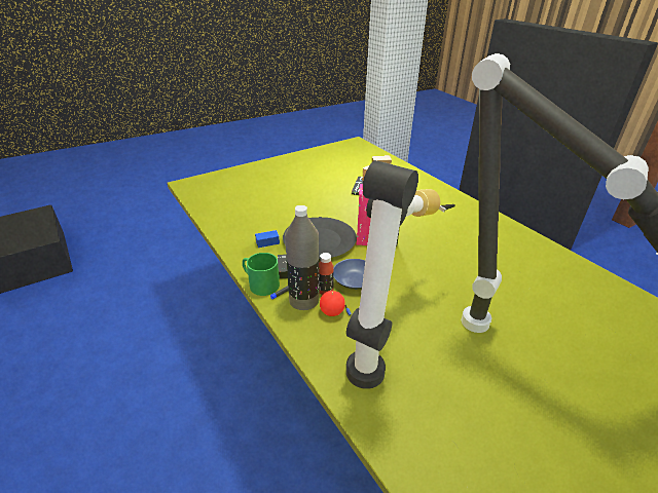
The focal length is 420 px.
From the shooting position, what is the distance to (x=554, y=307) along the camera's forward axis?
1.224 metres

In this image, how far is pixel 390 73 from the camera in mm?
2161

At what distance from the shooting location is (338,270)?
1.327 m

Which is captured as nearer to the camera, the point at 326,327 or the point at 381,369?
the point at 381,369

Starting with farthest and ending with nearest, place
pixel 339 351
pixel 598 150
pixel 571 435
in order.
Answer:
1. pixel 339 351
2. pixel 571 435
3. pixel 598 150

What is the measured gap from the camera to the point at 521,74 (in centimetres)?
242.8

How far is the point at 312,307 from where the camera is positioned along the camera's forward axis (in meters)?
1.209

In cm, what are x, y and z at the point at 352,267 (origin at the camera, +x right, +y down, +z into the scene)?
(7.4, 6.7, 134.8)

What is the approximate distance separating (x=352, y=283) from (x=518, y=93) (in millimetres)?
701

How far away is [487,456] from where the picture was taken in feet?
2.842

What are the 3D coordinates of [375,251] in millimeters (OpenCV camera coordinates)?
(90, 9, 810)

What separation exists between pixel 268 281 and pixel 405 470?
0.612 metres

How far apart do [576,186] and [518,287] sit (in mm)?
1410

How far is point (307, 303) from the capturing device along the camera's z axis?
1.193 m

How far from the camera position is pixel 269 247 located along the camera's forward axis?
1.455m

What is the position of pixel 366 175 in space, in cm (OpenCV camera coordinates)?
(6.6, -12.7, 75.0)

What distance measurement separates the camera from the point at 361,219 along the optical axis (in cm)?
140.6

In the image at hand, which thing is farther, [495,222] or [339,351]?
[339,351]

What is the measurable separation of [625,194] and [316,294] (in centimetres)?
75.3

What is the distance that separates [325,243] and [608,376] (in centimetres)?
88.0

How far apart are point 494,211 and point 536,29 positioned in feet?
6.113

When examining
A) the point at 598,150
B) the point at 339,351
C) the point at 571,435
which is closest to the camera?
the point at 598,150
